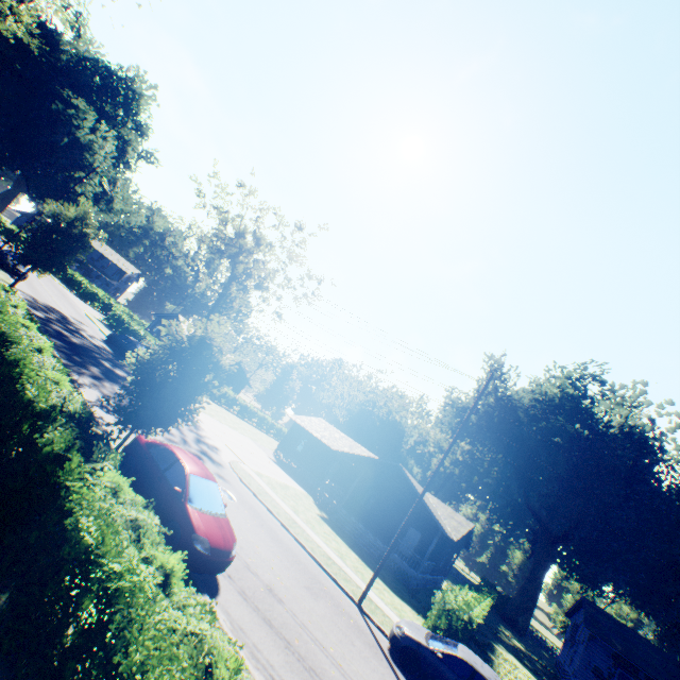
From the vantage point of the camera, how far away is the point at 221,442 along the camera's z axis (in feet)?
82.0

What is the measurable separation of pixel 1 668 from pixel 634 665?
38.4 m

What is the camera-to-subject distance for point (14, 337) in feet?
31.2

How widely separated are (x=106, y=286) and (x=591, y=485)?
87816 millimetres

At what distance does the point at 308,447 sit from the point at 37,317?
26.5 m

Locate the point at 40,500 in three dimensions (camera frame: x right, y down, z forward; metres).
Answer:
(-5.14, 2.76, 5.84)

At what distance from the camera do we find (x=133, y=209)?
156 feet

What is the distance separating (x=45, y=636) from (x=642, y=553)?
52.6 m

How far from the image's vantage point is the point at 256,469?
2509 cm

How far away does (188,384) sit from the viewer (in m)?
10.5

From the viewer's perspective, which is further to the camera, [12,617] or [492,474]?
[492,474]

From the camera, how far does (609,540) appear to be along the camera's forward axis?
39.9 meters

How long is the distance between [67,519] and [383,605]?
16.0m

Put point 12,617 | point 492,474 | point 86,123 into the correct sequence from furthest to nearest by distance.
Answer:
1. point 492,474
2. point 86,123
3. point 12,617

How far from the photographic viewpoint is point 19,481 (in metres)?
5.71

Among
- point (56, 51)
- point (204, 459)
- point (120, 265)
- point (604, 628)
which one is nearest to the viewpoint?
point (204, 459)

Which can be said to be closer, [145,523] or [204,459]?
[145,523]

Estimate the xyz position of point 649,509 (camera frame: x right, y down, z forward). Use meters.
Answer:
(35.01, 19.16, 38.44)

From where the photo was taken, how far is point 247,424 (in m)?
48.8

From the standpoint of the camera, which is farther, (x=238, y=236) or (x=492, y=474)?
(x=492, y=474)

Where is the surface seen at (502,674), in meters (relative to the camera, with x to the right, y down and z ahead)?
(9.49, 19.58, 19.92)

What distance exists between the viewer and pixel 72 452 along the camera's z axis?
6.00 m

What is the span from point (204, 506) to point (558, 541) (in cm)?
5294
